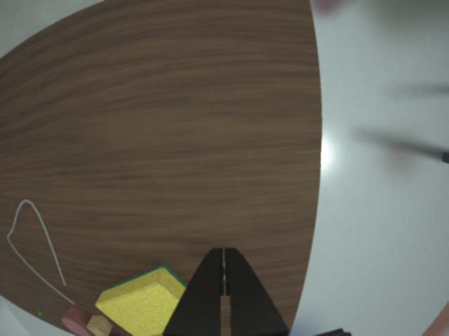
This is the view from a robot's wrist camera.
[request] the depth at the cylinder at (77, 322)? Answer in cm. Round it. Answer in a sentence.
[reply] It's 20 cm away.
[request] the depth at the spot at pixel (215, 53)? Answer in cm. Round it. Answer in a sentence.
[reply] It's 14 cm away.
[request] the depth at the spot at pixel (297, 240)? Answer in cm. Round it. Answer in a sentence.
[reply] It's 18 cm away.
